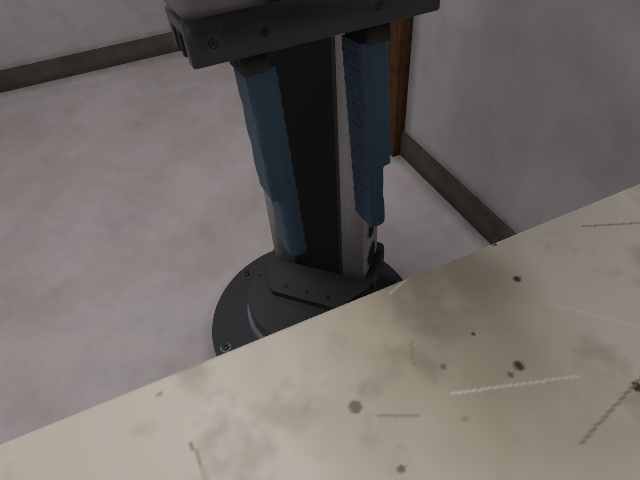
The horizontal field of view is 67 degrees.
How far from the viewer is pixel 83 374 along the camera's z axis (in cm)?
110.5

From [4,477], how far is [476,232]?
1309 millimetres

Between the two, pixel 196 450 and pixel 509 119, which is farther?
pixel 509 119

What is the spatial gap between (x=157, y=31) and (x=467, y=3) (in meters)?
1.629

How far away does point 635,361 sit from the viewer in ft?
0.607

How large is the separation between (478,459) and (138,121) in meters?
1.953

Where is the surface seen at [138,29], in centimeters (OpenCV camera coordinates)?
(-82.8, -96.0, 219.4)

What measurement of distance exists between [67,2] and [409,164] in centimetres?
160.4

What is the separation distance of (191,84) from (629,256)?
6.849ft

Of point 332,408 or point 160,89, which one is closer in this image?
point 332,408

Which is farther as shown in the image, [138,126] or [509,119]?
[138,126]

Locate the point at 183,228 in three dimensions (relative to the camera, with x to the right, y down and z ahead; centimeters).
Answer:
(-40.7, -3.4, 143.2)

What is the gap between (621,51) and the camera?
2.637 feet

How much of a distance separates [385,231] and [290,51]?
0.733m

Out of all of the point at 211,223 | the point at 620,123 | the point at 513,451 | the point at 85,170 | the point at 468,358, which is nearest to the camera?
the point at 513,451

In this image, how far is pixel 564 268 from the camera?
0.219 metres

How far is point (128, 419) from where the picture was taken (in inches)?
7.10

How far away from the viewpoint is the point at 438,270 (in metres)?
0.223

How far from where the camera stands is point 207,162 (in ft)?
5.448

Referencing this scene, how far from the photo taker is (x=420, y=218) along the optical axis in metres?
1.404

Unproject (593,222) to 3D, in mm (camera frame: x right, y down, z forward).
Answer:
(136, -9, 239)

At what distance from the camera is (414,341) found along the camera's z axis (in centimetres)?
19.7

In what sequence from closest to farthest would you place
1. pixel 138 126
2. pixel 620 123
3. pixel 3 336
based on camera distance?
pixel 620 123 < pixel 3 336 < pixel 138 126
